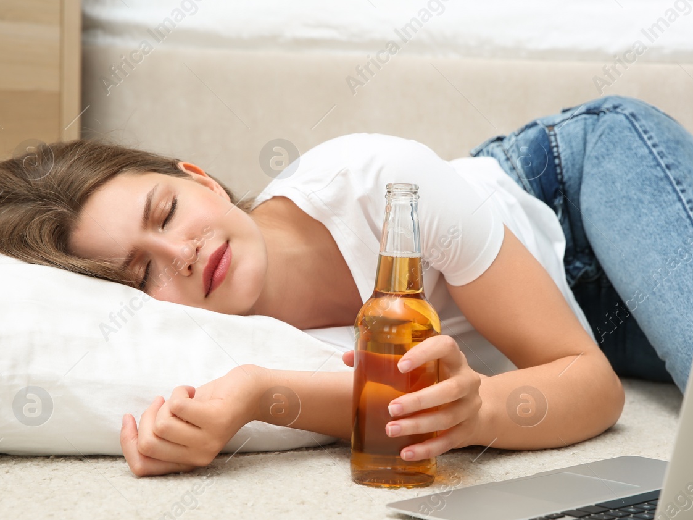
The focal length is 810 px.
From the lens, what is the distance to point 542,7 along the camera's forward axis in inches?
69.6

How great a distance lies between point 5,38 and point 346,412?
1336mm

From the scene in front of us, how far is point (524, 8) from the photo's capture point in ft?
5.82

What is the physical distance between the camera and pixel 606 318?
1291 mm

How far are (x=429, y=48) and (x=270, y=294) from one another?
997 millimetres

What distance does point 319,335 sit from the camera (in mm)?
1019

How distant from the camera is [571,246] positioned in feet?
4.21

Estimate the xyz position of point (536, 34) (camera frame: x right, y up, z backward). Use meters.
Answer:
(0.42, 0.50, -1.77)

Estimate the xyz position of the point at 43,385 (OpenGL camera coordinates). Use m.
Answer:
(-0.29, -0.12, -0.78)

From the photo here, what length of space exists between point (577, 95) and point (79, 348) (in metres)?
1.27

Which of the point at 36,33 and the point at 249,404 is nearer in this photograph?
the point at 249,404

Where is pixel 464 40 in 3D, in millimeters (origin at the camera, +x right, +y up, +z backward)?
(266, 492, -1805)

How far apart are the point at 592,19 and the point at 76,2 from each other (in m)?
1.14

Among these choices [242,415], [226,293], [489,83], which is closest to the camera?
[242,415]

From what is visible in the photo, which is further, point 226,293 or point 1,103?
point 1,103

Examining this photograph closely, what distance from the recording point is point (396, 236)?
67cm

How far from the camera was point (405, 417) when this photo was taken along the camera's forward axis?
2.21ft

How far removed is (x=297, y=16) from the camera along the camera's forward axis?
188cm

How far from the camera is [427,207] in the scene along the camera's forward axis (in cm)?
93

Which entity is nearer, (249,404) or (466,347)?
(249,404)

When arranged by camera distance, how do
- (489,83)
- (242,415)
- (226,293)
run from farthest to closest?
1. (489,83)
2. (226,293)
3. (242,415)

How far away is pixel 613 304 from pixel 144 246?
0.76 meters

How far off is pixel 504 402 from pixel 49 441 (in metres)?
0.45
